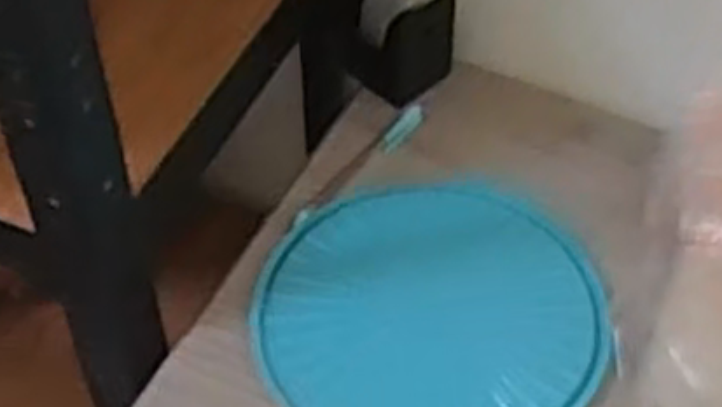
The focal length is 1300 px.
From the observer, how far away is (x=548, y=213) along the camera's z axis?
2.720 feet

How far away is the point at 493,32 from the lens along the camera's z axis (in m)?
0.88

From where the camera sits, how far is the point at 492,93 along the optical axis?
903 millimetres

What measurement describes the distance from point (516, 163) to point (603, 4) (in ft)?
0.39

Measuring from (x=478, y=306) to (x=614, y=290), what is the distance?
0.277 ft

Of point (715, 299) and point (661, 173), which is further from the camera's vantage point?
point (661, 173)

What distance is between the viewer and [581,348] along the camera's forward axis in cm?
76.7

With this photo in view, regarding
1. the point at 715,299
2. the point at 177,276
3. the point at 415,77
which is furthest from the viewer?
the point at 177,276

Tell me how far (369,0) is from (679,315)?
0.31m

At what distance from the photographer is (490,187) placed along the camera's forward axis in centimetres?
84.9

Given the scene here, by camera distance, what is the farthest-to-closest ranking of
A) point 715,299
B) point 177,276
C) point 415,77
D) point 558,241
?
point 177,276, point 415,77, point 558,241, point 715,299

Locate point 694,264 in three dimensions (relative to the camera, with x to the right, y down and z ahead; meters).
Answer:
(0.197, 0.036, 0.755)

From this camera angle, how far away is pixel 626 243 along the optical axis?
31.73 inches

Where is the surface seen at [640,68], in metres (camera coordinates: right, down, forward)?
(0.185, -0.089, 0.854)

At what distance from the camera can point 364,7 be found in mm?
891

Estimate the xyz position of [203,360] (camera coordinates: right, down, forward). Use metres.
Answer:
(-0.091, 0.092, 0.770)

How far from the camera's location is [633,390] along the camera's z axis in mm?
726

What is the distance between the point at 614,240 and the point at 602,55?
5.24 inches

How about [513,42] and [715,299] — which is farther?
[513,42]

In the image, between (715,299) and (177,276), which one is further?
(177,276)

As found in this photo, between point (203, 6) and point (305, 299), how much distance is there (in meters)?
0.19

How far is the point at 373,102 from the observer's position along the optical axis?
91.6 centimetres

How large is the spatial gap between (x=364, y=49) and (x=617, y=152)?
0.19 m
